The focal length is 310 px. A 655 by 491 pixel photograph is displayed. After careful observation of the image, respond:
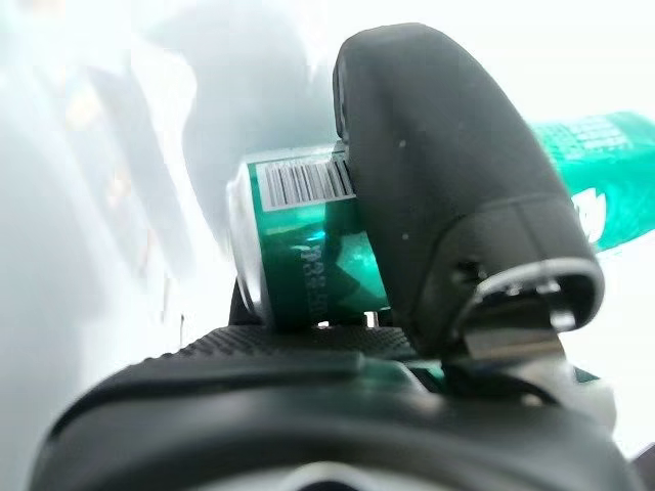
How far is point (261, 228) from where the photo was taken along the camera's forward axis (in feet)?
0.239

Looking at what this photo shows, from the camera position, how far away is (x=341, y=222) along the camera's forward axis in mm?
74

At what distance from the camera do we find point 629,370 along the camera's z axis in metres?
0.229

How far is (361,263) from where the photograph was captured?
7.6 cm

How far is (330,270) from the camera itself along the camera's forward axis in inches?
3.02

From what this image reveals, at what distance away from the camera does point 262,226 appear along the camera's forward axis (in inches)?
2.86

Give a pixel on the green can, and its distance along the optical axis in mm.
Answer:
(308, 277), 77 mm

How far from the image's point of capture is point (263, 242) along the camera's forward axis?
0.073m

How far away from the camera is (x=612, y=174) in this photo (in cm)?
8.4
